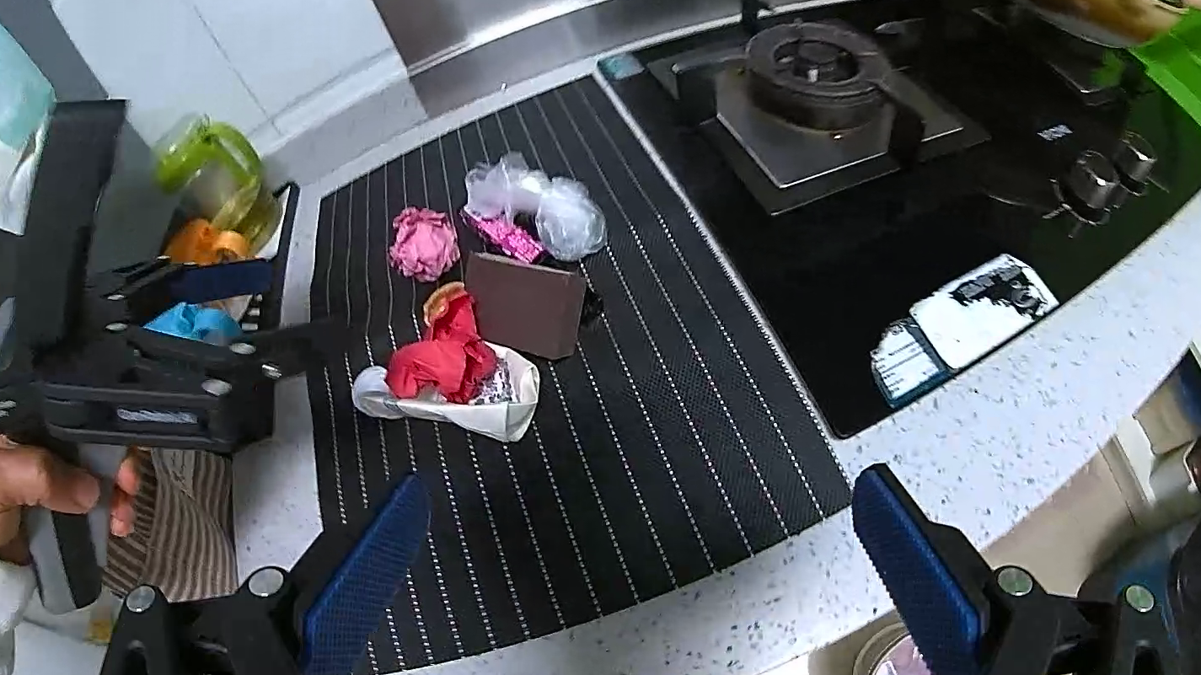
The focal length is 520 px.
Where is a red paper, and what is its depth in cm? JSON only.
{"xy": [451, 359], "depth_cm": 25.8}
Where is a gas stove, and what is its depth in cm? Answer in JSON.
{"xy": [877, 154], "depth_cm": 33.7}
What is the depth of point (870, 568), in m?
0.219
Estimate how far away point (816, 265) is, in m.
0.305
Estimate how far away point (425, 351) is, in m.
0.256
